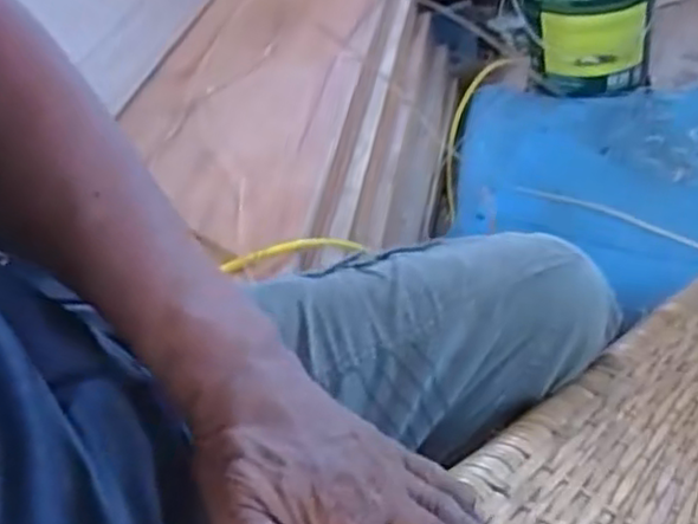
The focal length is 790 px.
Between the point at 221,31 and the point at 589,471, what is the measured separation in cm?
109.4

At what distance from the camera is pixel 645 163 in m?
1.335

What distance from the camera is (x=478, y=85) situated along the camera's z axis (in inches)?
68.26

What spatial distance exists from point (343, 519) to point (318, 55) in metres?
0.986

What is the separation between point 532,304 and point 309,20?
92.3 centimetres

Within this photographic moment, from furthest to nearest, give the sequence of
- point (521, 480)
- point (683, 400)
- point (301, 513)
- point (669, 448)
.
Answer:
1. point (683, 400)
2. point (669, 448)
3. point (521, 480)
4. point (301, 513)

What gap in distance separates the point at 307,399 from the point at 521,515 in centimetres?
13.3

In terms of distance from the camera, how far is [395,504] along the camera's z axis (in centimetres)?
32.9

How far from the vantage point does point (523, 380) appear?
1.654 ft

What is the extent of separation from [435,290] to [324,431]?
0.180 m

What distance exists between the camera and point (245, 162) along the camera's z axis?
97.4 cm

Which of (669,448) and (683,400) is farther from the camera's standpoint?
(683,400)

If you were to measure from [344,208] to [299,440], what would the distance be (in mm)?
723

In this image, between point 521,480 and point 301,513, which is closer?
point 301,513

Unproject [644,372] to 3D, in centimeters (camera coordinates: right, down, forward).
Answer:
(23.5, 8.7, 59.8)

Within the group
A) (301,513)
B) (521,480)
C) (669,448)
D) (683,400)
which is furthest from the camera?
(683,400)

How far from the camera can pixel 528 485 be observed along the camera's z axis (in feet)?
1.369

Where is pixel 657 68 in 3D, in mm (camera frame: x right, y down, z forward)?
(699, -438, 1724)

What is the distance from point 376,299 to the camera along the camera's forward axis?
0.497 m

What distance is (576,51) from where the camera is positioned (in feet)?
5.164

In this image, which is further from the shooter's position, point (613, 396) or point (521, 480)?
point (613, 396)

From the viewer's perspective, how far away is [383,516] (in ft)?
1.057

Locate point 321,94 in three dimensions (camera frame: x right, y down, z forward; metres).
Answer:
(-0.033, -0.230, 1.112)
